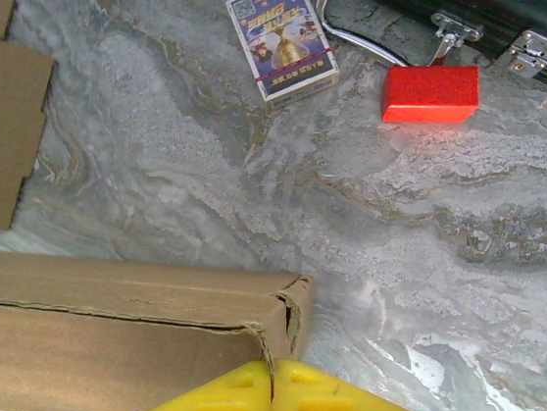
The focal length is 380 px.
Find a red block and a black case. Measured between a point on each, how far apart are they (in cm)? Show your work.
Red block: at (437, 93), depth: about 26.1 cm
Black case: at (505, 20), depth: about 23.9 cm
Difference in the image plane: about 5.1 cm
Depth difference = 26.1 - 23.9 = 2.2 cm
Straight-line distance = sqrt(difference in the image plane^2 + depth difference^2) = sqrt(5.1^2 + 2.2^2) = 5.6 cm
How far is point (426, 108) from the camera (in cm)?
26.4
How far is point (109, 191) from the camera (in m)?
0.315
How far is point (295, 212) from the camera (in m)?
0.296
